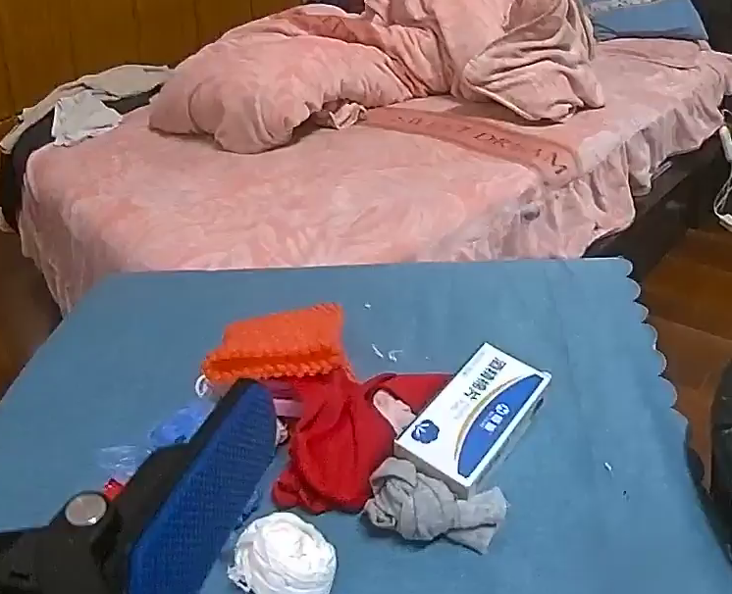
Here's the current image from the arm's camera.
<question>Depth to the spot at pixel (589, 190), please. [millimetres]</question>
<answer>1101 millimetres</answer>
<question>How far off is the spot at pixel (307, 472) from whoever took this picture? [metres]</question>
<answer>0.36 metres</answer>
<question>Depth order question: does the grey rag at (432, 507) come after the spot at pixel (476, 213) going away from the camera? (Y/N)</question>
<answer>N</answer>
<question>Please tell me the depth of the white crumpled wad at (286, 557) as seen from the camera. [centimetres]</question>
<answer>31 centimetres</answer>
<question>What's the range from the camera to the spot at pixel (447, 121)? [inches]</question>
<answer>48 inches</answer>
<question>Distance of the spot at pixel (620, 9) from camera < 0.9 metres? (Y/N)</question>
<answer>N</answer>
